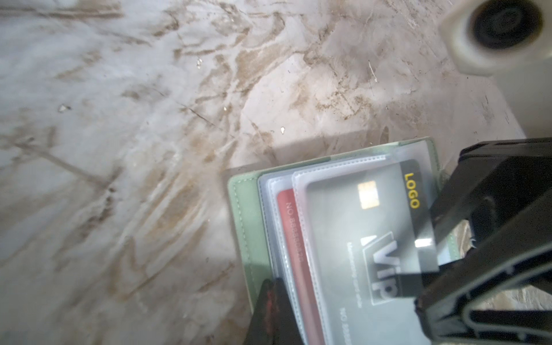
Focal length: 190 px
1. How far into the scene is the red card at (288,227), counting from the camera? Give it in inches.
3.5 in
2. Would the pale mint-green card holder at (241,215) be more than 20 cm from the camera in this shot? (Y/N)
N
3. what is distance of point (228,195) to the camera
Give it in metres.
0.101 m
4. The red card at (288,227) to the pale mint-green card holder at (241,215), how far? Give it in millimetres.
26 mm
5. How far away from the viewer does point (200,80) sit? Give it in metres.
0.108 m
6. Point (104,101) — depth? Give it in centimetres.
8.8 cm
